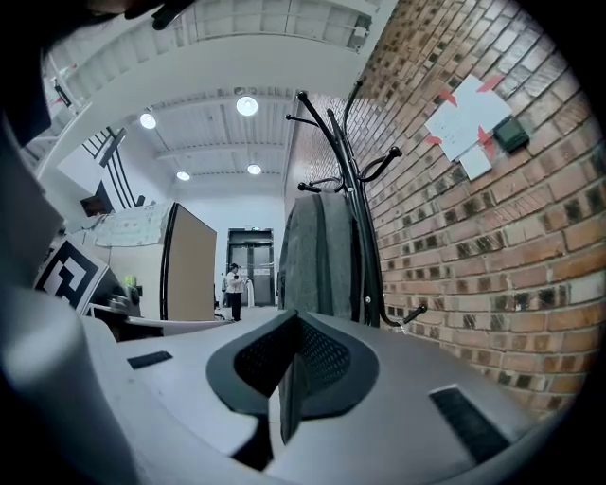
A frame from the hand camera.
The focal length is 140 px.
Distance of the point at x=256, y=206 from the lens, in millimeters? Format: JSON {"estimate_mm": 4761}
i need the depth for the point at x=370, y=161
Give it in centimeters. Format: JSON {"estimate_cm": 75.9}
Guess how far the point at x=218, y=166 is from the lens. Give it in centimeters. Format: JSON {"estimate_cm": 425.9}
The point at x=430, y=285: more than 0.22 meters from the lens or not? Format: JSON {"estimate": true}
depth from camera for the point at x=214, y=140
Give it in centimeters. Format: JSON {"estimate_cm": 344.7}
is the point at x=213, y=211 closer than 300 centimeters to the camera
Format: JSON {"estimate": false}
